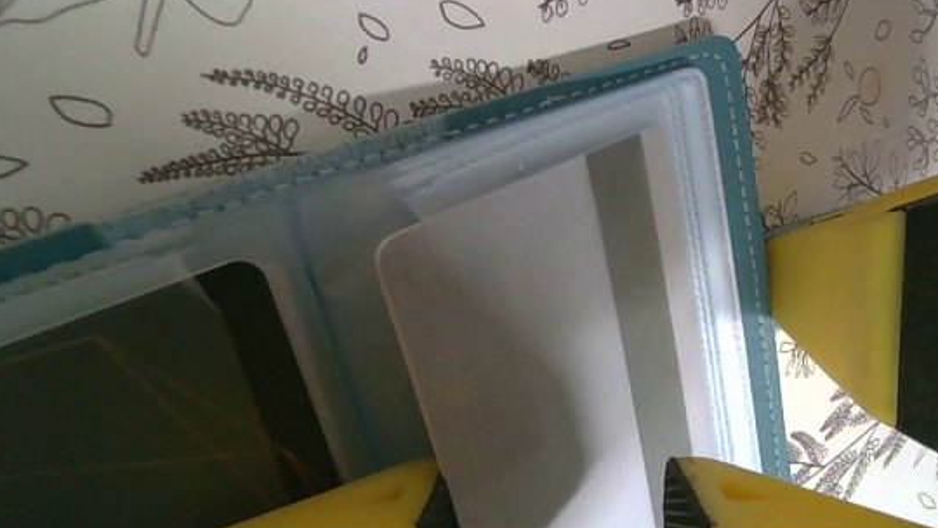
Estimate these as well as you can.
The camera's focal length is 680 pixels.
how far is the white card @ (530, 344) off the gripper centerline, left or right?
Left: 5 mm.
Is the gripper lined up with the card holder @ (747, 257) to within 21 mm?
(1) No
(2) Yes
(1) No
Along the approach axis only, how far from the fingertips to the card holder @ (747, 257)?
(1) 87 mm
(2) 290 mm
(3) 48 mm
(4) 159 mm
(3) 48 mm
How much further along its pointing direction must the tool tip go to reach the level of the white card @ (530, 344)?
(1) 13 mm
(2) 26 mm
(1) 13 mm
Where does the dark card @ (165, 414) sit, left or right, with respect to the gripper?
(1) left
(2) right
(1) left
